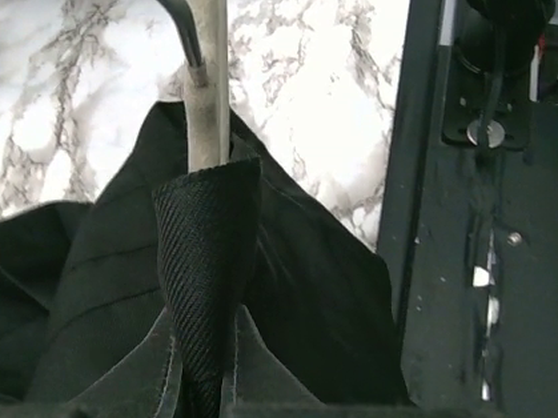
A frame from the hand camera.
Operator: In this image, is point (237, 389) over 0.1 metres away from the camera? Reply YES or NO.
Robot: NO.
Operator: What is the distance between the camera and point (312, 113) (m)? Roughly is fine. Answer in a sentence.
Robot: It's 0.49 metres away.
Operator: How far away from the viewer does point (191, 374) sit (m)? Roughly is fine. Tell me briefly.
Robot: Looks like 0.09 metres.
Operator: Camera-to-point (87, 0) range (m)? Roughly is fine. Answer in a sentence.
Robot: It's roughly 0.57 metres from the lens.
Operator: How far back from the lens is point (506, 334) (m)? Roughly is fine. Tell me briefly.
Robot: About 0.39 metres from the camera.
